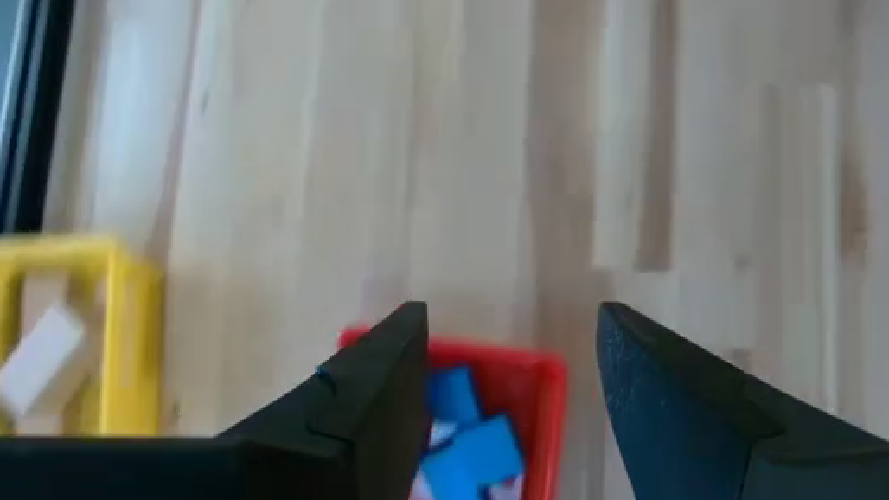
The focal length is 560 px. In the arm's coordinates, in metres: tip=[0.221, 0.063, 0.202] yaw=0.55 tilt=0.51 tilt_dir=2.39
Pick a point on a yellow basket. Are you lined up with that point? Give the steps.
Yellow basket: pixel (40, 338)
Spot straight below the gripper: (547, 320)
Gap right in the picture ≈ -0.283 m
Gap up in the picture ≈ -0.008 m
Picture right, in the arm's axes = (cos(yaw), sin(yaw)) = (cos(0.55), sin(0.55)) = (0.853, 0.523)
Picture up, in the arm's axes = (-sin(yaw), cos(yaw)) = (-0.523, 0.853)
Move = gap right × picture right + gap up × picture up = -0.283 × (0.853, 0.523) + (-0.008) × (-0.523, 0.853) = (-0.237, -0.155) m
Target = tip + move = (0.221, 0.063) + (-0.237, -0.155) = (-0.016, -0.092) m
Length of the move = √((-0.237)² + (-0.155)²) = 0.283 m
Lined up (within 0.02 m)? 0.283 ≥ 0.02, so no
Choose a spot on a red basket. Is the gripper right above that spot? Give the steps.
Red basket: pixel (511, 383)
Spot straight below the gripper: (547, 320)
Gap right in the picture ≈ -0.021 m
Gap up in the picture ≈ -0.035 m
Picture right, in the arm's axes = (cos(yaw), sin(yaw)) = (cos(0.55), sin(0.55)) = (0.853, 0.523)
Picture up, in the arm's axes = (-sin(yaw), cos(yaw)) = (-0.523, 0.853)
Move = gap right × picture right + gap up × picture up = -0.021 × (0.853, 0.523) + (-0.035) × (-0.523, 0.853) = (0.000, -0.041) m
Target = tip + move = (0.221, 0.063) + (0.000, -0.041) = (0.221, 0.022) m
Length of the move = √(0.000² + (-0.041)²) = 0.041 m
Lined up (within 0.02 m)? 0.041 ≥ 0.02, so no
